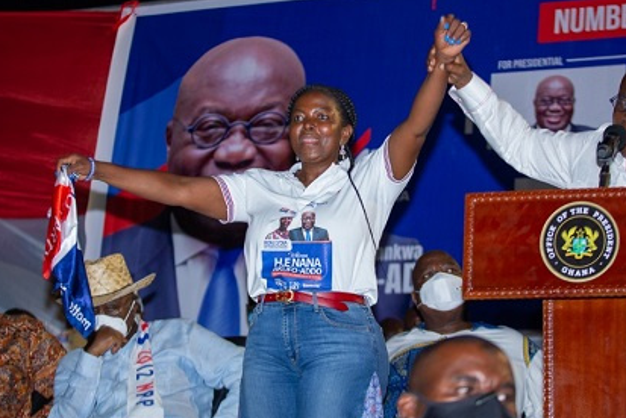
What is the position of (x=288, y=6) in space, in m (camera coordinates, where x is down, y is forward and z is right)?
(-1.23, 7.73, -0.15)

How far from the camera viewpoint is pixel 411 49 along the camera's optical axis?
7316mm

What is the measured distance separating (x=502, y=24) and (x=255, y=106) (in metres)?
1.60

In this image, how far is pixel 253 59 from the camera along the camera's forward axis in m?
7.74

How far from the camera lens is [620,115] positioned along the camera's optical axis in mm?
4472

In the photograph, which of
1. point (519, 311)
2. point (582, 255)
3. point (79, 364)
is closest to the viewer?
point (582, 255)

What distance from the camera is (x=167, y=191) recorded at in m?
4.48

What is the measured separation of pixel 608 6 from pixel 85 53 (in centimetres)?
337

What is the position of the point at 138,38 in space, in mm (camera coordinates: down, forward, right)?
(-1081, 8093, -1105)

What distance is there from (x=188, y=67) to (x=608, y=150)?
14.7ft

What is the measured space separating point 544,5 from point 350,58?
3.87 ft

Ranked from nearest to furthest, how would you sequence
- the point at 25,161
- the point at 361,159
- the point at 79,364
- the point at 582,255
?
the point at 582,255 → the point at 361,159 → the point at 79,364 → the point at 25,161

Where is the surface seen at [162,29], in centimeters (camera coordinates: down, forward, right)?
(-113, 805, -95)

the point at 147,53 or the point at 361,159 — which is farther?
the point at 147,53

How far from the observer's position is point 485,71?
23.1ft

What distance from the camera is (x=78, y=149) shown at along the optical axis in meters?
8.15

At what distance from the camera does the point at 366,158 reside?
4.53 m

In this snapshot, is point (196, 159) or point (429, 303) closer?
point (429, 303)

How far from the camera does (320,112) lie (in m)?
4.46

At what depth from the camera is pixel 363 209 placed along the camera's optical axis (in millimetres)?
4393

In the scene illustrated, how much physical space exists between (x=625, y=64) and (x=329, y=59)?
176cm

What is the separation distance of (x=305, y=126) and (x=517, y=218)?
112 centimetres

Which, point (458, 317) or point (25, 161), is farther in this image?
point (25, 161)
